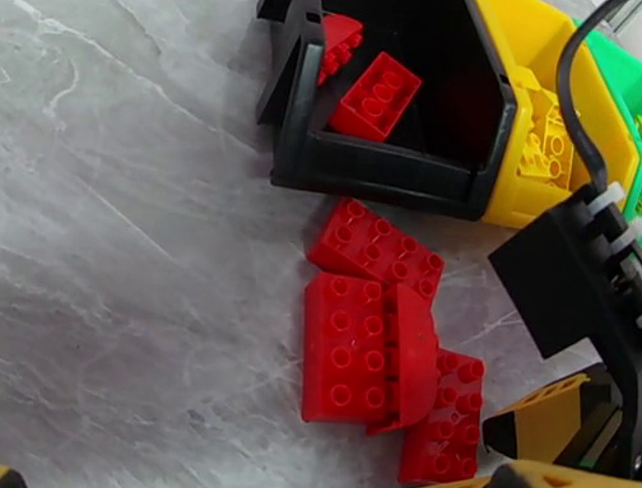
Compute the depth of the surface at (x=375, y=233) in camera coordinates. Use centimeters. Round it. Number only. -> 26
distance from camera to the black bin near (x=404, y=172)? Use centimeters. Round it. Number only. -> 26
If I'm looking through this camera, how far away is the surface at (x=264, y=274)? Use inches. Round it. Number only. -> 10
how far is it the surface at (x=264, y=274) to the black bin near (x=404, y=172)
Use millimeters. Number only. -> 84
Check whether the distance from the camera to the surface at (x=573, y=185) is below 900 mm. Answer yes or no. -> Yes
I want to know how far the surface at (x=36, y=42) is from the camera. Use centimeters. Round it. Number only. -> 25
